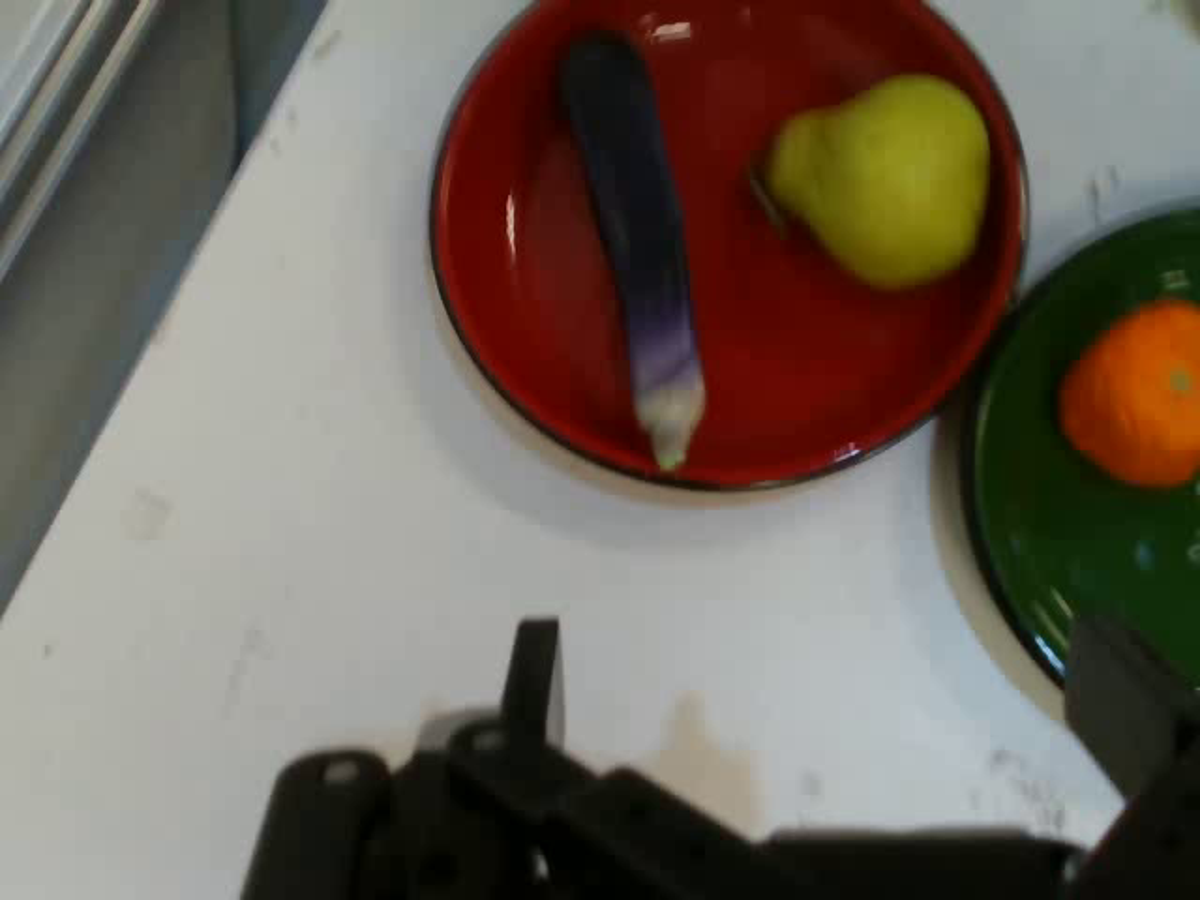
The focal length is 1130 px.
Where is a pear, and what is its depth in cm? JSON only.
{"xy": [887, 177], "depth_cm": 43.0}
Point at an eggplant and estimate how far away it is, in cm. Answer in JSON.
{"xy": [634, 225], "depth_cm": 46.8}
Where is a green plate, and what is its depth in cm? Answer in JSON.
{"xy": [1049, 542], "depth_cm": 45.4}
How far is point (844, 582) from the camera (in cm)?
46.4
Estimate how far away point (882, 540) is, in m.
0.47
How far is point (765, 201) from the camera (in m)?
0.49
